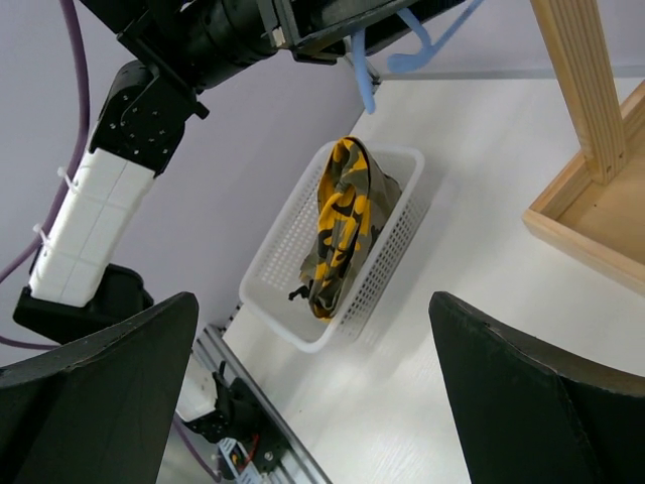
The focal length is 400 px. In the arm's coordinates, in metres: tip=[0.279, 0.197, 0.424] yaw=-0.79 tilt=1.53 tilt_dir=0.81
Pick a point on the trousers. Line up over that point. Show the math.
Trousers: pixel (348, 222)
Spot straight below the gripper: (559, 450)
Error right in the picture ≈ -0.129 m
Error up in the picture ≈ 0.256 m
Picture right, in the arm's axes = (cos(yaw), sin(yaw)) = (cos(-0.79), sin(-0.79)) = (0.704, -0.710)
Picture up, in the arm's axes = (-sin(yaw), cos(yaw)) = (0.710, 0.704)
Move = error right × picture right + error up × picture up = -0.129 × (0.704, -0.710) + 0.256 × (0.710, 0.704) = (0.091, 0.272) m
Goal = tip + move = (0.279, 0.197) + (0.091, 0.272) = (0.370, 0.469) m
Length of the move = √(0.091² + 0.272²) = 0.287 m
Lined up already (within 0.02 m)? 0.287 ≥ 0.02, so no
